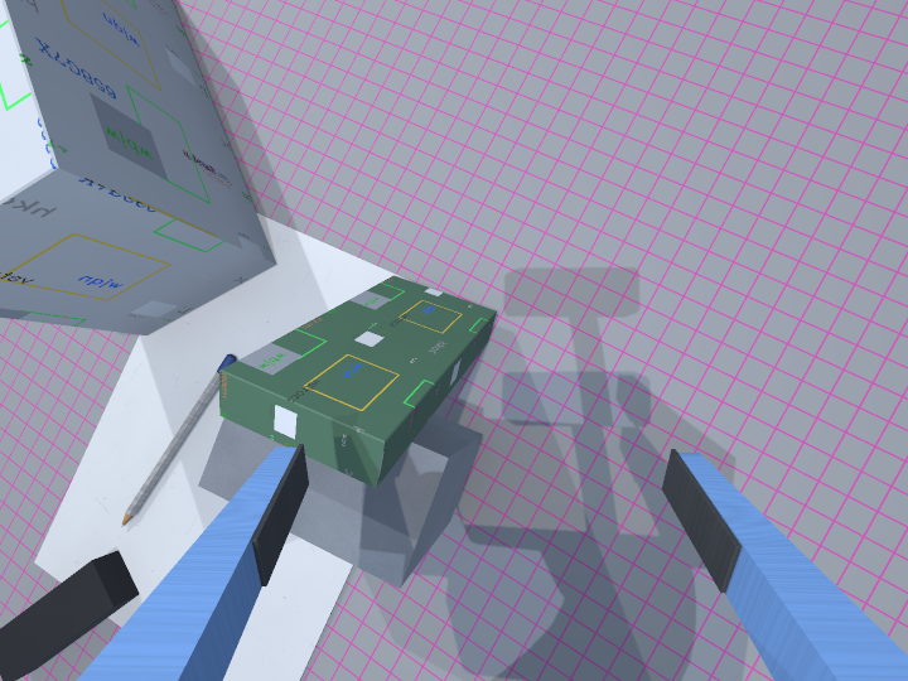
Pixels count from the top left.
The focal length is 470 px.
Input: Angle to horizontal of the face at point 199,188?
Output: 90 deg
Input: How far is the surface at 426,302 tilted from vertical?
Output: 29 deg
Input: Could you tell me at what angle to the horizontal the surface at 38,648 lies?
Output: 0 deg
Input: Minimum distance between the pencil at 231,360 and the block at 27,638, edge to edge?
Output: 17 mm
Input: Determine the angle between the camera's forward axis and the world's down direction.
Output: 13 deg
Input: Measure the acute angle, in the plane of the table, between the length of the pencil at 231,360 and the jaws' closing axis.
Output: 56 deg
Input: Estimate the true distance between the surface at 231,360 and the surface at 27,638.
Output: 233 mm
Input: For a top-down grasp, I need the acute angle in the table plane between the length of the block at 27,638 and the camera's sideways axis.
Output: 35 deg
